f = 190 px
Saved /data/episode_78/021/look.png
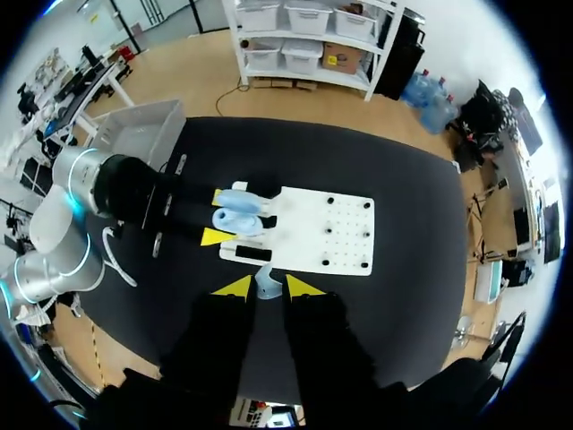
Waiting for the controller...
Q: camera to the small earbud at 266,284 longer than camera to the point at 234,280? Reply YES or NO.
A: NO
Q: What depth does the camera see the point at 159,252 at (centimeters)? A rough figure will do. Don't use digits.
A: Thirty-five centimetres
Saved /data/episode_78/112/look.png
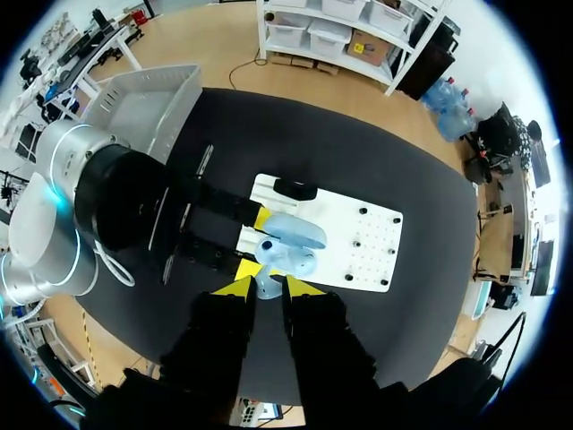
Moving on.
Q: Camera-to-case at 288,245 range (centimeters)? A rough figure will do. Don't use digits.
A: Fourteen centimetres
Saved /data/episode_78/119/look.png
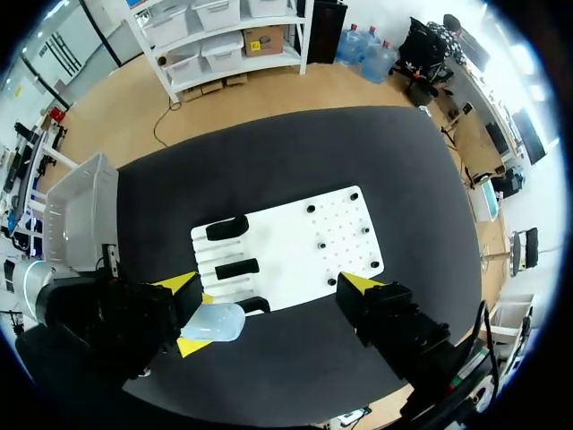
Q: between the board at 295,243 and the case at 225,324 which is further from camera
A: The board
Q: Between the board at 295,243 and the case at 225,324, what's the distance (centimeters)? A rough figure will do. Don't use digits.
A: Twenty centimetres
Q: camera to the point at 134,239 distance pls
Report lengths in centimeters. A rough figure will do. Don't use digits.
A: Twenty-nine centimetres
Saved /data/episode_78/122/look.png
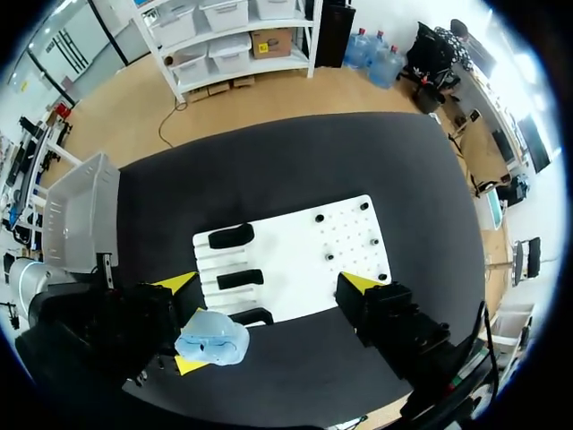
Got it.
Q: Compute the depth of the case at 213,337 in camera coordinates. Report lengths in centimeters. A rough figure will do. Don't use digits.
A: Nine centimetres
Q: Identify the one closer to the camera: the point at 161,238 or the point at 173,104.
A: The point at 161,238
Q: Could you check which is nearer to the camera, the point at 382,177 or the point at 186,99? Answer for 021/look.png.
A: The point at 382,177
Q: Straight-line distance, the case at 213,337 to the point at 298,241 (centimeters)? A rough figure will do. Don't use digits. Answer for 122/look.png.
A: Twenty centimetres
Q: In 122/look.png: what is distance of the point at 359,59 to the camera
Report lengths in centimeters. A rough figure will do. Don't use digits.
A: One hundred twenty-five centimetres
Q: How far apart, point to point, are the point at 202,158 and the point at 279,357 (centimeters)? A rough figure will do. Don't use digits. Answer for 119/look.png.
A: Thirty-nine centimetres
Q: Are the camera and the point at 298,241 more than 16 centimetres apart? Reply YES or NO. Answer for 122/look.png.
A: YES
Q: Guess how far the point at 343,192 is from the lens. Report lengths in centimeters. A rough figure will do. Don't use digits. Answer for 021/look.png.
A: Thirty-eight centimetres
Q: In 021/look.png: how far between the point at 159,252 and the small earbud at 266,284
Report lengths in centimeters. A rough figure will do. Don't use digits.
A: Thirty-six centimetres
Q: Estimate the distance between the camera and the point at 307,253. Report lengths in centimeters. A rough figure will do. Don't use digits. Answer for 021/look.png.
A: Thirty-four centimetres
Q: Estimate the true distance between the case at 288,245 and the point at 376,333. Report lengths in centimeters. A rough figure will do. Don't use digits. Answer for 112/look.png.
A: Thirty-four centimetres
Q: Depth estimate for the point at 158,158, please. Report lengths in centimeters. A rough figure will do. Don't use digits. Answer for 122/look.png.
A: Thirty-three centimetres
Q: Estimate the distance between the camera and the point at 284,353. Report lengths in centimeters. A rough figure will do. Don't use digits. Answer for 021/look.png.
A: Twenty-nine centimetres
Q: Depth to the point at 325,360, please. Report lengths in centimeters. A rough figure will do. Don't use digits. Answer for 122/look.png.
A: Twenty-three centimetres
